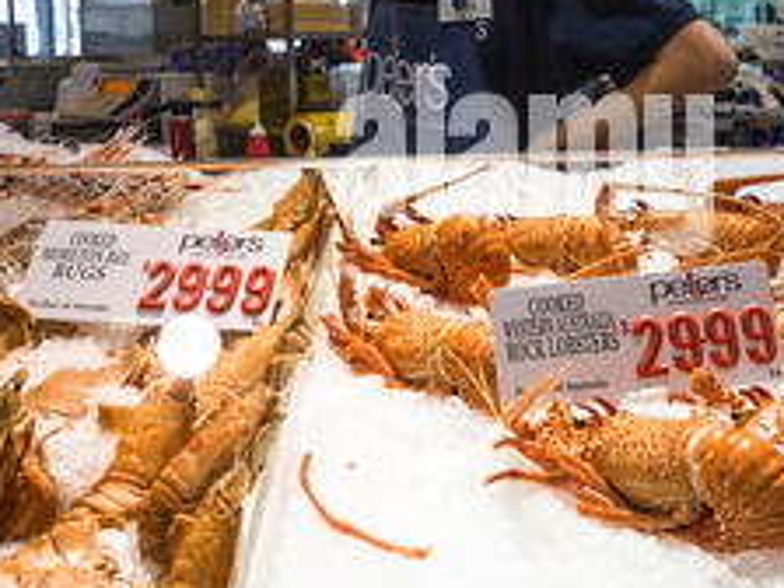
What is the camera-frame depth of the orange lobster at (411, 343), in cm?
129.9
